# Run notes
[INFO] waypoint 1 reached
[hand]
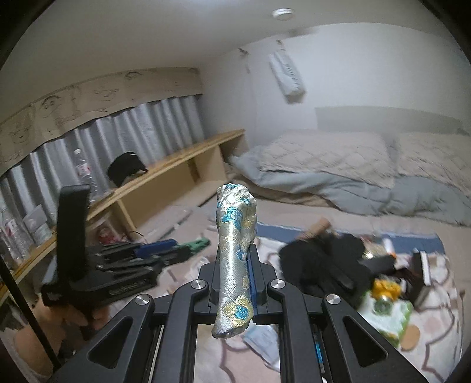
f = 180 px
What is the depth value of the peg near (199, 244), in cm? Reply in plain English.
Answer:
The peg near (199, 244) has a depth from the camera of 21.1 cm.
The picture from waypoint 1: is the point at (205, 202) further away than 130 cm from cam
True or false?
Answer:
False
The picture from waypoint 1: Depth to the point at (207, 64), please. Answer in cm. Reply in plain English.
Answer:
The depth at the point at (207, 64) is 114.7 cm.
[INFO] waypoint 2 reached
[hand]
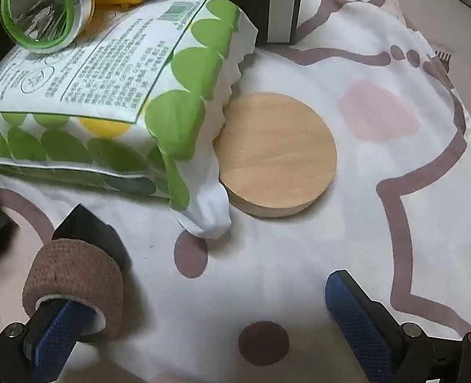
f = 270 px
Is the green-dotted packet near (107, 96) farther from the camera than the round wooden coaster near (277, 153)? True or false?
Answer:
False
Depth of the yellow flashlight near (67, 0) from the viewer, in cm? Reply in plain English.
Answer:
The z-distance from the camera to the yellow flashlight near (67, 0) is 7.3 cm.
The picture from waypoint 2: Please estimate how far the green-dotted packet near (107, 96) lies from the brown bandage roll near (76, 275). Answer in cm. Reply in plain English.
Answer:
The 3D distance between the green-dotted packet near (107, 96) and the brown bandage roll near (76, 275) comes to 6.4 cm.
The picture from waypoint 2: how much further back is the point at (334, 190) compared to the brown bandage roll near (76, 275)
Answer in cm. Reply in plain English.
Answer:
Along the optical axis, the point at (334, 190) is offset behind the brown bandage roll near (76, 275) by 6.0 cm.
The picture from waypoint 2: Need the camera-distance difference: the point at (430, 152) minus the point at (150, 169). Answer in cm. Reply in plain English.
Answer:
The point at (430, 152) is farther from the camera than the point at (150, 169) by 4.4 cm.
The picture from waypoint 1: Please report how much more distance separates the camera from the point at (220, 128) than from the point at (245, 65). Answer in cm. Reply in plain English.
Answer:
How much farther the point at (220, 128) is than the point at (245, 65) from the camera: 39.6 cm.
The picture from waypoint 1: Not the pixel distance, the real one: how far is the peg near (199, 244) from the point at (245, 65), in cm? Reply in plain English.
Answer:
The distance separating the peg near (199, 244) and the point at (245, 65) is roughly 131.7 cm.
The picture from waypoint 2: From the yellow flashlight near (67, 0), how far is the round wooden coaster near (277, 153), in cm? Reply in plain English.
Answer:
Measured point to point, the yellow flashlight near (67, 0) and the round wooden coaster near (277, 153) are 12.0 cm apart.
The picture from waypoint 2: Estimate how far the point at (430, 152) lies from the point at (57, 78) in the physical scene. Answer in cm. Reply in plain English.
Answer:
The real-world distance between the point at (57, 78) and the point at (430, 152) is approximately 20.9 cm.
